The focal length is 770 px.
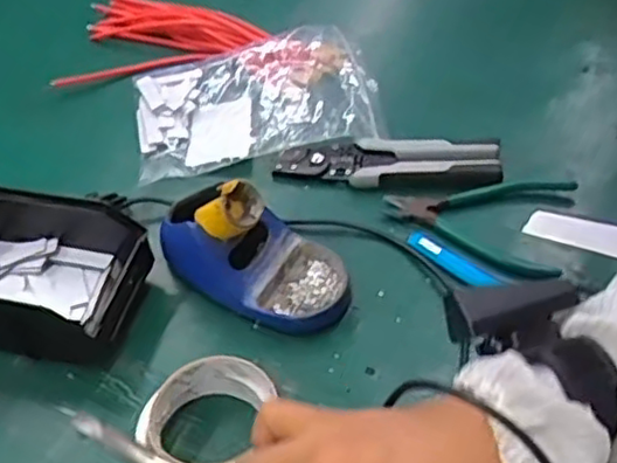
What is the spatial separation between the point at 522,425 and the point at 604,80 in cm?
46.1

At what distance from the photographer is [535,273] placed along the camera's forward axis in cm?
57.9

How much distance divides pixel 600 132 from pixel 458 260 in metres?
0.207

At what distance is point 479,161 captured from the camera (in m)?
0.650

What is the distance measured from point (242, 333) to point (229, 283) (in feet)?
0.128

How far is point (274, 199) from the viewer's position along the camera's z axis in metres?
0.676

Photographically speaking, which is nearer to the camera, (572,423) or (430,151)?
(572,423)

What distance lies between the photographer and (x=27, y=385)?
0.551 meters

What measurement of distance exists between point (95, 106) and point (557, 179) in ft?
1.396

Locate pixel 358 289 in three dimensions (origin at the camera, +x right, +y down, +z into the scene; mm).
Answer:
(38, 44, 587)

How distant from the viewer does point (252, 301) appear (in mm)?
567

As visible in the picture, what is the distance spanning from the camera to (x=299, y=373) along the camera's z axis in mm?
545

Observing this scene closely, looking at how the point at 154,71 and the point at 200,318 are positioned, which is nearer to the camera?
the point at 200,318

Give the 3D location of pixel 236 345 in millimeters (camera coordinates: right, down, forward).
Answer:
(-53, 84, 563)

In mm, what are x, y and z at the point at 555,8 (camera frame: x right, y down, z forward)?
(313, -282, 977)

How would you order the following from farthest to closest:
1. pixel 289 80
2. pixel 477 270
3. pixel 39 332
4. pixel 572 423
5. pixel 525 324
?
1. pixel 289 80
2. pixel 477 270
3. pixel 39 332
4. pixel 525 324
5. pixel 572 423

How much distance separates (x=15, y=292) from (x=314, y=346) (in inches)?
9.17

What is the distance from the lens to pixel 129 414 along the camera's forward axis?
0.533 m

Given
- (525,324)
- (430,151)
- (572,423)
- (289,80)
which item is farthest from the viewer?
(289,80)

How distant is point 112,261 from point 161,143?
0.146m

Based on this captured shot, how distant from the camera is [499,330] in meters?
0.421

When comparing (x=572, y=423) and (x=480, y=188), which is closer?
(x=572, y=423)

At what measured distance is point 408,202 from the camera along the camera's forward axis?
0.637 metres
